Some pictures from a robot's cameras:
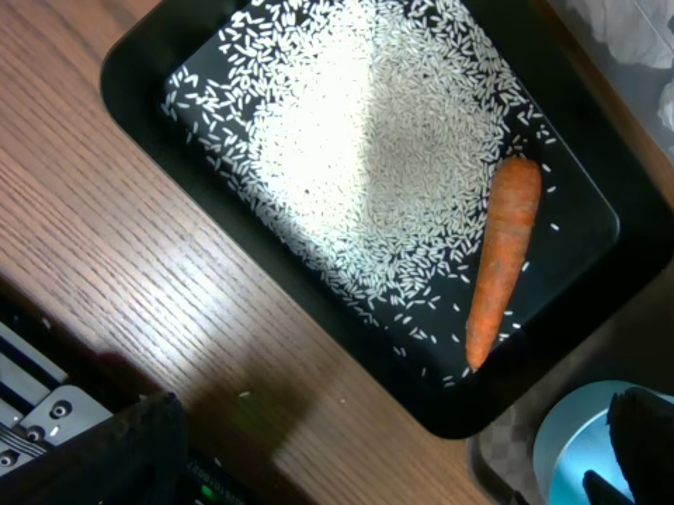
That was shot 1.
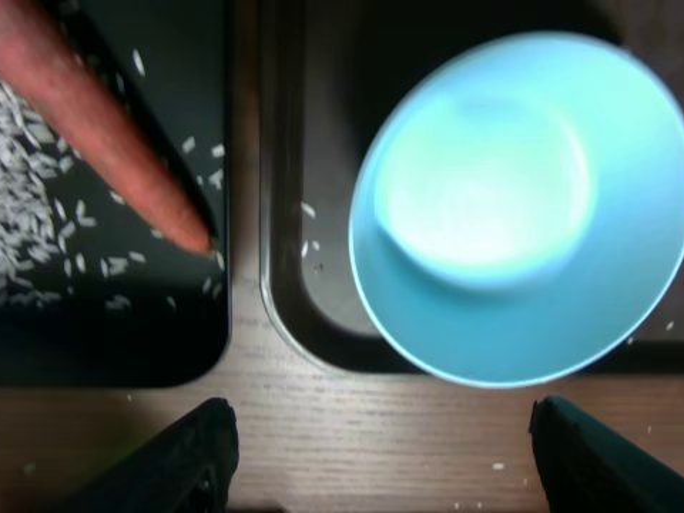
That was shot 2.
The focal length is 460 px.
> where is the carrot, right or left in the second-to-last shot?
right
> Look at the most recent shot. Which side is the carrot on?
left
